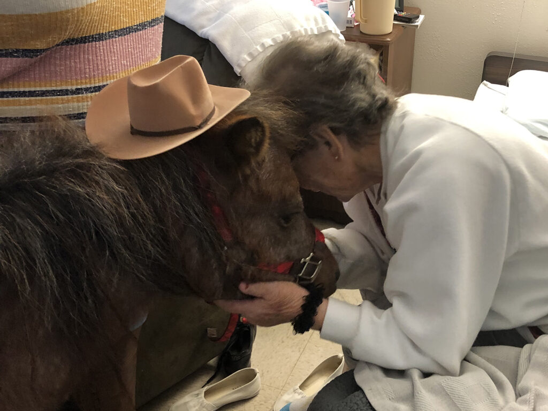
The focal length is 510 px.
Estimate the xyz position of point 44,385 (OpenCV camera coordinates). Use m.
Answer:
(-0.34, 0.27, 0.77)

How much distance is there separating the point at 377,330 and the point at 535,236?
328 mm

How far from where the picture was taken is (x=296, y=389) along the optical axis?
143 cm

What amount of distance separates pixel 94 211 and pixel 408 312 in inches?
23.0

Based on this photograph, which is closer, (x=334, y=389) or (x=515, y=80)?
(x=334, y=389)

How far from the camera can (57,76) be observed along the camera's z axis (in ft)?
2.97

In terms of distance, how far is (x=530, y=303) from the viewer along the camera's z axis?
0.95 metres

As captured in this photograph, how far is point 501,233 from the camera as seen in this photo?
0.87 m

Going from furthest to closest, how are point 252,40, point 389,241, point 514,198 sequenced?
point 252,40, point 389,241, point 514,198

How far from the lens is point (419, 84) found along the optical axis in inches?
106

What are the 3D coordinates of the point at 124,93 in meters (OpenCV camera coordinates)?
(-0.25, -0.19, 0.87)

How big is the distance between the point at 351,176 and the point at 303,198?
1.16m

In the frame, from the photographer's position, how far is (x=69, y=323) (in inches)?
29.1

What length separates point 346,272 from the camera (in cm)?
121

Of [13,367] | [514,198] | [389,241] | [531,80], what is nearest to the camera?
[13,367]

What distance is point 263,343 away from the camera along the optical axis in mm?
1678

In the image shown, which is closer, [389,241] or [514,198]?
[514,198]

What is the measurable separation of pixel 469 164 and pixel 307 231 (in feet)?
1.01

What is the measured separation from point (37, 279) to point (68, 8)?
43cm

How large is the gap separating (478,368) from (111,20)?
2.96ft

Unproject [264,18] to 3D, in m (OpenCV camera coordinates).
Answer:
(-0.03, -0.49, 1.35)

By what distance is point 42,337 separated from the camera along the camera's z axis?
2.40 feet
